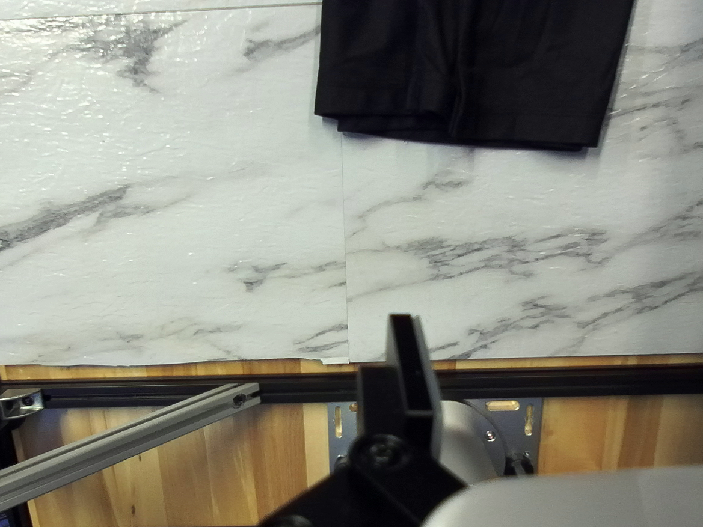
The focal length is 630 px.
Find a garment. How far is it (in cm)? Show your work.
Pixel: (484, 73)
Endpoints: (318, 75), (614, 75)
Size in pixels = 614 - 318 = 296 px
Actual size ≈ 20.8 cm
Distance from the camera = focal length · actual size / size in pixels = 630 · 20.8 / 296 = 44.3 cm
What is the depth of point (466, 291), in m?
0.516
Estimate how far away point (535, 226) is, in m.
0.497
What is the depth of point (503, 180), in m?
0.486
